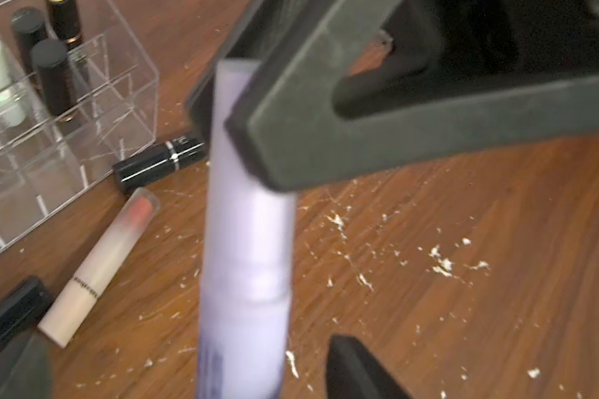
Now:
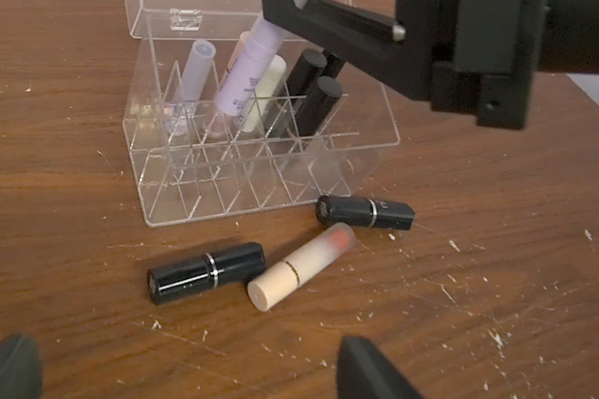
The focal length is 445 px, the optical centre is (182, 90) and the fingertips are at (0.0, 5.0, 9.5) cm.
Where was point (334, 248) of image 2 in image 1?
[134, 226]
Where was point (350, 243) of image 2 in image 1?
[154, 207]
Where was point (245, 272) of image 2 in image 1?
[29, 317]
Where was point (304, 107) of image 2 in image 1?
[43, 81]
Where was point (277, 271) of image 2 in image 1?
[65, 296]
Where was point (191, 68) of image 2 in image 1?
out of view
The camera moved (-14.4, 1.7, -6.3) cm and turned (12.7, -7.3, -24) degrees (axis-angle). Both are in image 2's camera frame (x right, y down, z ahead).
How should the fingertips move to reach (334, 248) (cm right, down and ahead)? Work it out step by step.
Match in image 1: (134, 226)
Lens distortion: small
Without the rotation = (134, 226) rotated by (-12.7, 7.3, 24) degrees = (111, 315)
Parallax in x = 111 - 334 = -223 px
Pixels from centre = 111 - 182 = -71 px
Depth = (focal length * move right - pixels from centre * move ahead) / parallax = (445 * (-14.4) - (-71) * (-6.3)) / (-223) = (-6408 - 447.3) / (-223) = -6855.3 / (-223) = 30.7 cm
Right of the camera ~ 10.5 cm
Down from the camera ~ 10.2 cm
Offset = (right, down, depth) - fingertips = (10.5, 10.2, 30.7) - (0.0, 5.0, 9.5) = (10.5, 5.2, 21.2) cm
Between the fingers? no
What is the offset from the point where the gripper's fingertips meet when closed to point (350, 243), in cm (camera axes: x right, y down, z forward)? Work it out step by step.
Match in image 1: (154, 207)
Lens distortion: small
Without the rotation = (154, 207) rotated by (-12.7, 7.3, 24) degrees = (139, 305)
Parallax in x = 139 - 350 = -211 px
Pixels from centre = 139 - 182 = -43 px
Depth = (focal length * move right - pixels from centre * move ahead) / parallax = (445 * (-14.4) - (-43) * (-6.3)) / (-211) = (-6408 - 270.9) / (-211) = -6678.9 / (-211) = 31.7 cm
Right of the camera ~ 12.0 cm
Down from the camera ~ 10.1 cm
Offset = (right, down, depth) - fingertips = (12.0, 10.1, 31.7) - (0.0, 5.0, 9.5) = (12.0, 5.1, 22.2) cm
Between the fingers? no
